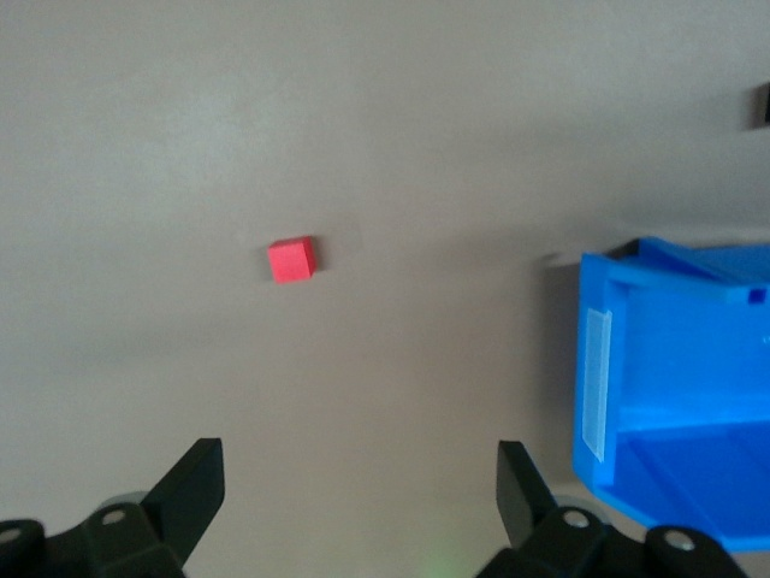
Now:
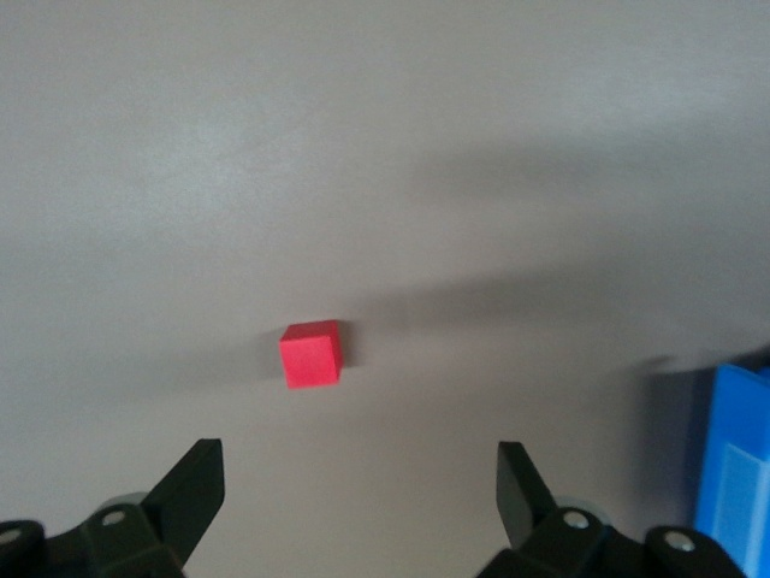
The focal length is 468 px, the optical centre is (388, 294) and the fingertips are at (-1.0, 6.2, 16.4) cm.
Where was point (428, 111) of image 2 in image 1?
[366, 77]
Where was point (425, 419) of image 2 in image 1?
[380, 306]
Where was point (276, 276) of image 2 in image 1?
[263, 204]
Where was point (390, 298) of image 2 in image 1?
[347, 217]
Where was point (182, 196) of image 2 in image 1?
[193, 148]
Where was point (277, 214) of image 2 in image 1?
[261, 158]
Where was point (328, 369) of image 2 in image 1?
[303, 267]
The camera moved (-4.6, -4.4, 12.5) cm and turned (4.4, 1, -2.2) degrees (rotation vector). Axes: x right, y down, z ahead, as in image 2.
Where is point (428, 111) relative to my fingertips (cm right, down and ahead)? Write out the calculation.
Same point in image 1: (366, 77)
Lens distortion: small
Corrected for the turn = (366, 77) rotated by (-4.4, -1, 2.2) degrees = (366, 118)
Disparity in x = 366 - 428 = -62 px
Pixels from centre = 366 - 388 = -22 px
Depth = (focal length * move right - pixels from centre * move ahead) / disparity = (468 * (-4.6) - (-22) * 12.5) / (-62) = (-2152.8 - (-275)) / (-62) = -1877.8 / (-62) = 30.3 cm
Right of the camera = (x - centre x) * depth / focal length = (428 - 388) * 30.3 / 468 = 2.6 cm
Down from the camera = (y - centre y) * depth / focal length = (111 - 294) * 30.3 / 468 = -11.8 cm
Offset = (right, down, depth) - fingertips = (2.6, -11.8, 30.3) - (-1.0, 6.2, 16.4) = (3.6, -18.0, 13.9) cm
Would closing now pinch that exact spot? no
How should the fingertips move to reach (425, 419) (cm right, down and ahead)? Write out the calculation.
Same point in image 1: (380, 306)
Lens distortion: small
Corrected for the turn = (380, 306) rotated by (-4.4, -1, 2.2) degrees = (371, 342)
Disparity in y = 342 - 419 = -77 px
Pixels from centre = 342 - 294 = 48 px
Depth = (focal length * move down - pixels from centre * move ahead) / disparity = (468 * (-4.4) - 48 * 12.5) / (-77) = (-2059.2 - 600) / (-77) = -2659.2 / (-77) = 34.5 cm
Right of the camera = (x - centre x) * depth / focal length = (425 - 388) * 34.5 / 468 = 2.7 cm
Down from the camera = (y - centre y) * depth / focal length = (419 - 294) * 34.5 / 468 = 9.2 cm
Offset = (right, down, depth) - fingertips = (2.7, 9.2, 34.5) - (-1.0, 6.2, 16.4) = (3.7, 3.0, 18.1) cm
Would closing now pinch that exact spot? no
